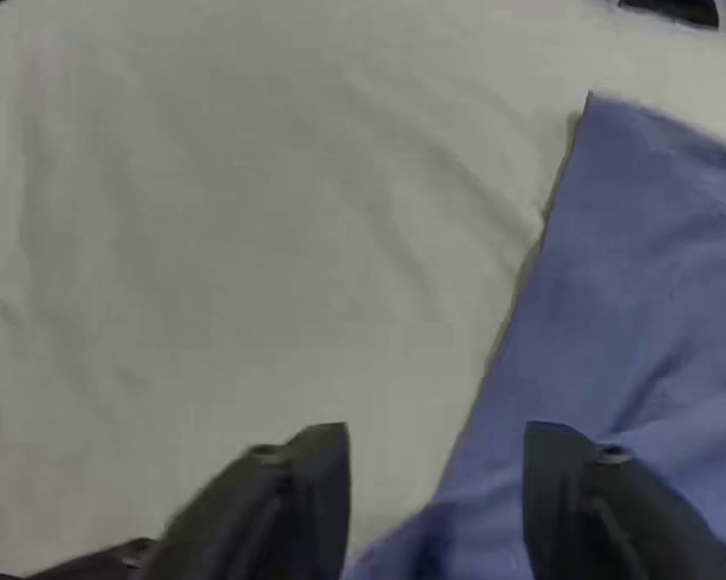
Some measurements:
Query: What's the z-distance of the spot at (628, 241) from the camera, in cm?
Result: roughly 26.3 cm
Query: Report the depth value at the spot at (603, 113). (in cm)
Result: roughly 34.2 cm
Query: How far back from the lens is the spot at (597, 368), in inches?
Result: roughly 8.0 in
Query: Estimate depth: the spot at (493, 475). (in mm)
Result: roughly 175 mm
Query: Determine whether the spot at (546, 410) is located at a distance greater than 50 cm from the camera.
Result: no
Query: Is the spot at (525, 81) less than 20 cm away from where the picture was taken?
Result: no
